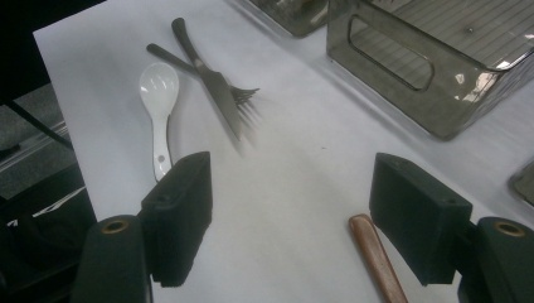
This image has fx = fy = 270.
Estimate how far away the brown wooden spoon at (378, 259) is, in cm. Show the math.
True span ≈ 1.5 cm
Edge pixels: (366, 265), (387, 256)
Span in pixels = √((387 - 366)² + (265 - 256)²) = 23 px
Distance from the camera = focal length × true span / span in pixels = 270 × 1.5 / 23 = 17.6 cm
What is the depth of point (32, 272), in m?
0.253
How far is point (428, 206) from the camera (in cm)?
7.1
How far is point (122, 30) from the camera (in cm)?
37.0
